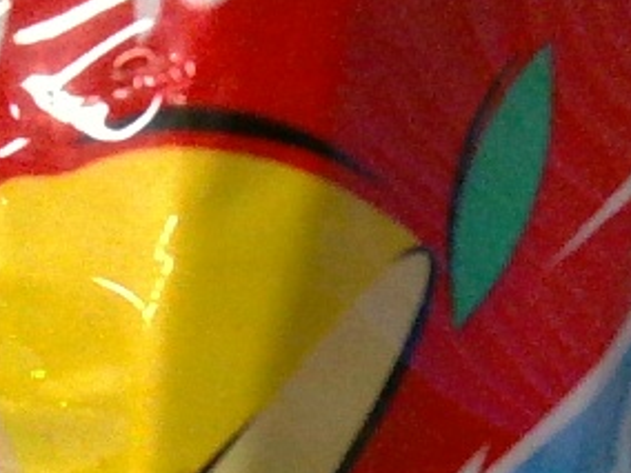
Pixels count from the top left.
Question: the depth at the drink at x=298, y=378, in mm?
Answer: The camera is 59 millimeters from the drink at x=298, y=378.

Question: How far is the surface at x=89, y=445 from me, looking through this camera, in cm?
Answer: About 5.8 centimeters from the camera.

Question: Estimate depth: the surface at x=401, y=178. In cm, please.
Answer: Looks like 6.2 centimeters.

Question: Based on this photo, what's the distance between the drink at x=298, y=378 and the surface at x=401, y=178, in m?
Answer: About 0.015 meters.

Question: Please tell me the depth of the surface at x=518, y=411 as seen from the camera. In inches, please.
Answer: Somewhere near 2.6 inches.

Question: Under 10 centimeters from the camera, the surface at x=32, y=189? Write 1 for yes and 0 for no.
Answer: 1

